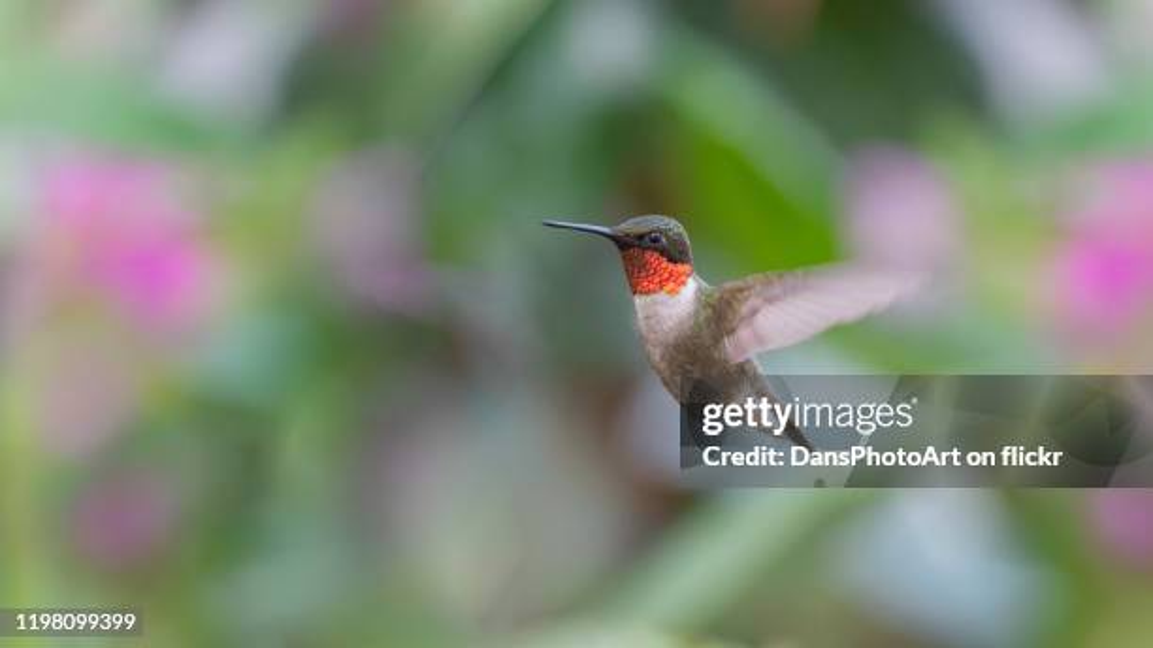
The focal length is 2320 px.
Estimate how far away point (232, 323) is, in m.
0.74
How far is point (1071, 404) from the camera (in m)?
0.63
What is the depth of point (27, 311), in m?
0.71
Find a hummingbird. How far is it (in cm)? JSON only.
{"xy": [730, 309], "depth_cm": 51.5}
